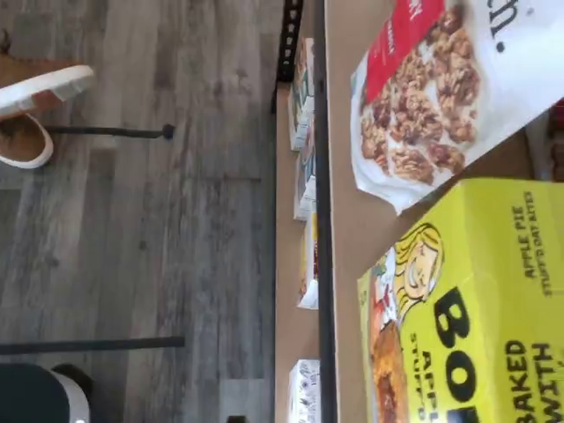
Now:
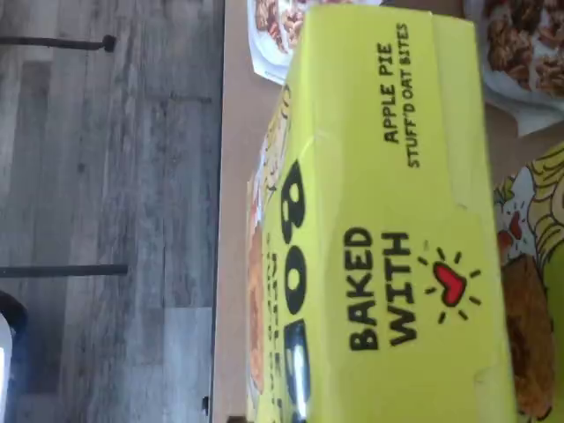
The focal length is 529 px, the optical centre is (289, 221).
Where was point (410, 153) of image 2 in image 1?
[544, 285]
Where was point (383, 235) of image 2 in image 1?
[533, 346]
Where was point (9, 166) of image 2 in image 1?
[77, 244]
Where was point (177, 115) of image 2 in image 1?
[229, 195]
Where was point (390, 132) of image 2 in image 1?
[529, 270]
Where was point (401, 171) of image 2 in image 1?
[539, 298]
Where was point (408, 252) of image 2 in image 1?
[551, 358]
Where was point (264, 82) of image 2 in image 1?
[365, 195]
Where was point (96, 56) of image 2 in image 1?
[156, 144]
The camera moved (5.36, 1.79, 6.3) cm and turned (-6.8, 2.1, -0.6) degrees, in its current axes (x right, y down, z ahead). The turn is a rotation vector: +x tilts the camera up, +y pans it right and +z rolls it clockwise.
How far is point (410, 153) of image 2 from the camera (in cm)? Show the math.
Match in image 1: (544, 285)
Lens distortion: small
Corrected for the turn = (544, 285) rotated by (6.8, -2.1, 0.6) degrees = (518, 224)
Parallax in x = 518 - 410 = 108 px
Pixels from centre = 518 - 289 = 229 px
Depth = (focal length · move right - pixels from centre · move ahead) / parallax = (529 · 5.36 - 229 · 6.3) / 108 = (2835.44 - 1442.7) / 108 = 1392.74 / 108 = 12.9 cm
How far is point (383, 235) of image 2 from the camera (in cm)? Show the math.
Match in image 1: (533, 346)
Lens distortion: small
Corrected for the turn = (533, 346) rotated by (6.8, -2.1, 0.6) degrees = (504, 282)
Parallax in x = 504 - 383 = 121 px
Pixels from centre = 504 - 289 = 215 px
Depth = (focal length · move right - pixels from centre · move ahead) / parallax = (529 · 5.36 - 215 · 6.3) / 121 = (2835.44 - 1354.5) / 121 = 1480.94 / 121 = 12.2 cm
